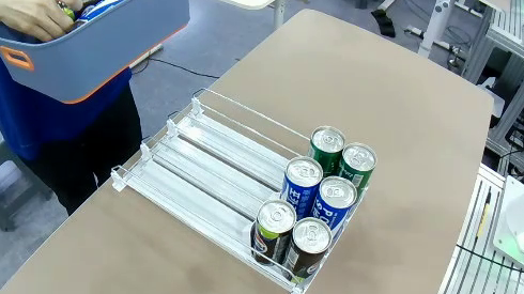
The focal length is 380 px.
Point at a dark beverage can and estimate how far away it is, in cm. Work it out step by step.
Pixel: (276, 218)
Endpoints: (254, 226), (289, 237)
Apparent span = √((289 - 254)² + (237 - 226)²) = 37 px
Actual span ≈ 4.9 cm
Depth = focal length · actual span / apparent span = 380 · 4.9 / 37 = 50.3 cm
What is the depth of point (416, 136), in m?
0.73
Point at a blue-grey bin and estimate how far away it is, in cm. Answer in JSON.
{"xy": [68, 67], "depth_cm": 42.4}
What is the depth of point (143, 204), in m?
0.65
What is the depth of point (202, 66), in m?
2.25
